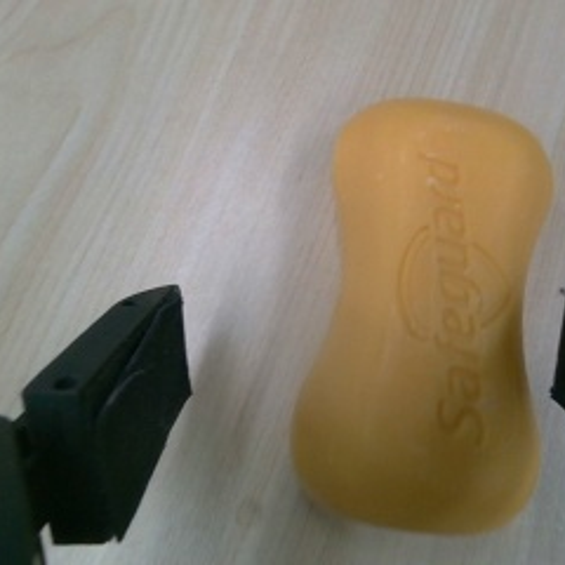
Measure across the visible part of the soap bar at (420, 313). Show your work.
Physical span ≈ 9.1 cm
Endpoints: (411, 531), (430, 99)
Span in pixels = √((430 - 411)² + (531 - 99)²) = 432 px
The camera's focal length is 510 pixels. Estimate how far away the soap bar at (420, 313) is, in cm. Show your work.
Depth = focal length × physical span / span in pixels = 510 × 9.1 / 432 = 10.7 cm
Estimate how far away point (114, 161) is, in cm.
13.3
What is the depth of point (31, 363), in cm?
11.9
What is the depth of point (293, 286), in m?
0.129
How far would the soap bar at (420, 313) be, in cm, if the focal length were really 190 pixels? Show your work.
Depth = focal length × physical span / span in pixels = 190 × 9.1 / 432 = 4.0 cm
